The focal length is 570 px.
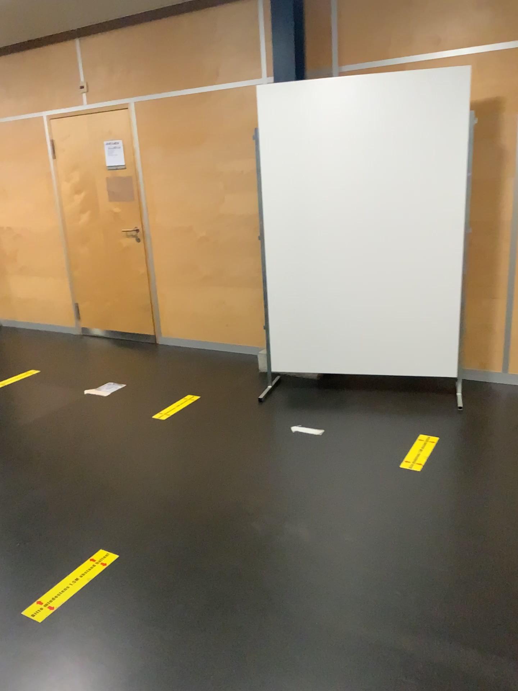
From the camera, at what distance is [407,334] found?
3637 millimetres

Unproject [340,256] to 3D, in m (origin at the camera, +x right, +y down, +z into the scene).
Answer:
(0.51, -0.51, 3.60)

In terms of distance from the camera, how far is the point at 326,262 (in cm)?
363

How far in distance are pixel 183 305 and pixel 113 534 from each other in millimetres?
2797

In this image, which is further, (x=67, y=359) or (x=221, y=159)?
(x=67, y=359)

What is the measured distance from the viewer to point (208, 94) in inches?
172

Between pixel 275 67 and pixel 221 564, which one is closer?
pixel 221 564

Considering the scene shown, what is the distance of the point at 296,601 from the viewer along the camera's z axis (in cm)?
200

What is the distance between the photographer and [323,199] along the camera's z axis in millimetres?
3514

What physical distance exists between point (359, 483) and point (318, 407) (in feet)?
3.04

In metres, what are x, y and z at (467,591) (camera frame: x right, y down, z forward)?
(0.73, 0.88, 2.00)

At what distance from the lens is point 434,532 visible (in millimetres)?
2330

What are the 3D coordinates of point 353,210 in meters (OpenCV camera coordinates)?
(0.58, -0.77, 3.49)

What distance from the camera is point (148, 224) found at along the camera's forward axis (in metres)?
4.96

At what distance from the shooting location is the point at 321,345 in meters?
3.80

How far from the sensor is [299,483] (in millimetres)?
2768

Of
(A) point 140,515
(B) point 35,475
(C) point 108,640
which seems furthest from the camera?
(B) point 35,475

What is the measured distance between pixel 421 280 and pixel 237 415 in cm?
140

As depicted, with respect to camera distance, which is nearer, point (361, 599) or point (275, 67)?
point (361, 599)

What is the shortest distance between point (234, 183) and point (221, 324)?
3.80ft

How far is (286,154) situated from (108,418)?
198 cm

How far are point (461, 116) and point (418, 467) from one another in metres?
1.94

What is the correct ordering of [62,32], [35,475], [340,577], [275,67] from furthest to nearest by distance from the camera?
[62,32]
[275,67]
[35,475]
[340,577]
